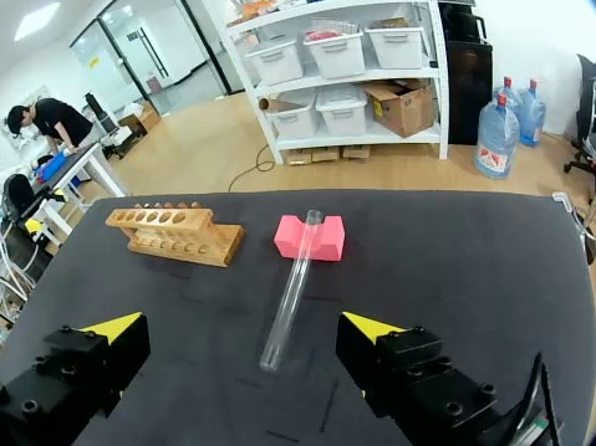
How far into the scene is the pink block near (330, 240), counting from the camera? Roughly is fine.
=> 30cm.
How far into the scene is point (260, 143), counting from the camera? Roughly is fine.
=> 216cm.
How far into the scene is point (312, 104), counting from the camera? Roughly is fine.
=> 153cm.
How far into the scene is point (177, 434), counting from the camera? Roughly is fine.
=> 20cm.
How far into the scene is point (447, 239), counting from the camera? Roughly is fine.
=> 30cm.
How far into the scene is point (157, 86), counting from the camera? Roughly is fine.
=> 374cm.
